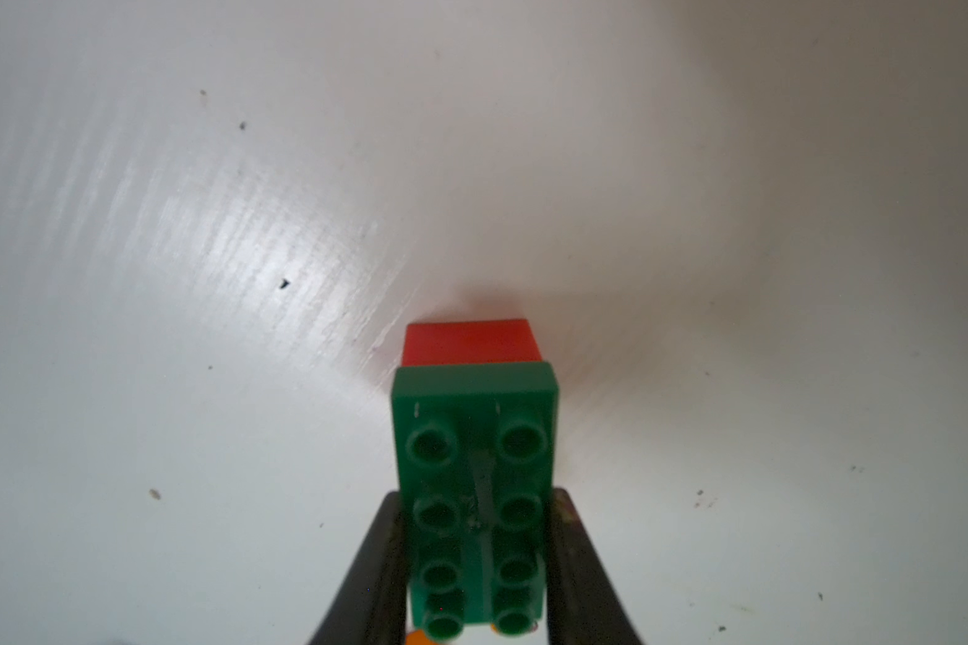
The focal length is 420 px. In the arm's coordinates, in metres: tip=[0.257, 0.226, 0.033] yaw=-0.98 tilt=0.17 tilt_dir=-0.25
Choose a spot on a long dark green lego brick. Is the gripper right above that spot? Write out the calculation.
Long dark green lego brick: pixel (473, 415)
Where the gripper would land: (472, 522)
Gap right in the image ≈ 0.000 m
Gap up in the image ≈ 0.029 m
Image right, in the arm's axes = (cos(yaw), sin(yaw)) = (cos(-0.98), sin(-0.98)) = (0.557, -0.830)
Image up, in the arm's axes = (-sin(yaw), cos(yaw)) = (0.830, 0.557)
Move = gap right × image right + gap up × image up = 0.000 × (0.557, -0.830) + 0.029 × (0.830, 0.557) = (0.024, 0.016) m
New position = tip + move = (0.257, 0.226) + (0.024, 0.016) = (0.281, 0.242) m
Length of the move = √(0.024² + 0.016²) = 0.029 m
Lined up (within 0.02 m)? 0.029 ≥ 0.02, so no
